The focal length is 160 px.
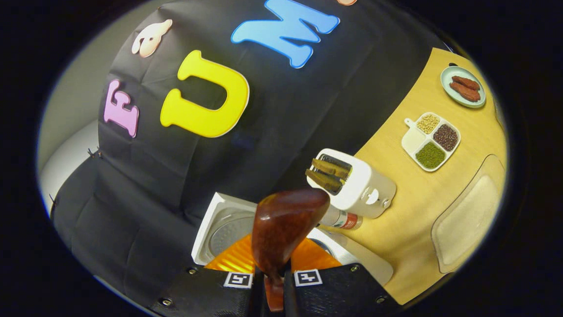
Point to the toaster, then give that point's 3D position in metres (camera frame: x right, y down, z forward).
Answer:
(359, 184), at (0.158, 0.057, 0.288)

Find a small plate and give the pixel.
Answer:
(463, 87)

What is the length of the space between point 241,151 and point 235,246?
50.7 cm

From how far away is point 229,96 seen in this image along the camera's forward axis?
47.5 centimetres

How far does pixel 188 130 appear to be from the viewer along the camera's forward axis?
1.748ft

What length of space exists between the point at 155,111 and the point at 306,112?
60.7 cm

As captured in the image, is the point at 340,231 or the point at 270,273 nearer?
the point at 270,273

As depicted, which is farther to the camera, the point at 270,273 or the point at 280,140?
the point at 280,140

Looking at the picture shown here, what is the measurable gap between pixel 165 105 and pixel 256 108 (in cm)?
37.5

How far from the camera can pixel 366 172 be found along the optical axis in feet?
0.93

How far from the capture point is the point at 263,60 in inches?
16.71

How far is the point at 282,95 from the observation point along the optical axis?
49.0cm

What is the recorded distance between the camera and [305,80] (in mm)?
466

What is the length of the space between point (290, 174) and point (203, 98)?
18.53 inches

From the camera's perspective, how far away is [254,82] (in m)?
0.46

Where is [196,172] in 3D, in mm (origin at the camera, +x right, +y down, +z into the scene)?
(-357, 66, 594)

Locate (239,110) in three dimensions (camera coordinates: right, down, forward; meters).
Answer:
(-0.140, -0.185, 0.502)

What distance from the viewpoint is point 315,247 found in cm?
9.9

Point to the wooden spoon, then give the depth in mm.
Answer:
[282,228], 64 mm
